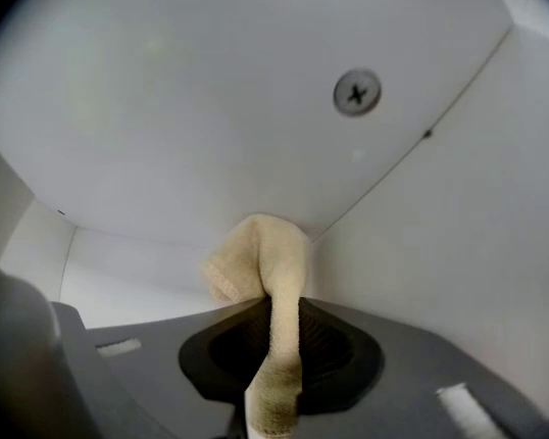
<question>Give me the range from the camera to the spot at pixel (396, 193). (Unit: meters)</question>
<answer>~0.056 m</answer>
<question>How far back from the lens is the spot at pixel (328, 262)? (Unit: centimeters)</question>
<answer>~11.5 cm</answer>
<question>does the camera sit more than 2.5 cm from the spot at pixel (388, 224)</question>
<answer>Yes</answer>
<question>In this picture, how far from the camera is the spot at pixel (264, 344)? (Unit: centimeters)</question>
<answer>~8.6 cm</answer>
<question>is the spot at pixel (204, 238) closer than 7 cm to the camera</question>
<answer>No</answer>
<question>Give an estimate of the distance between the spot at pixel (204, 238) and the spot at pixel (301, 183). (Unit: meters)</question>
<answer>~0.115 m</answer>
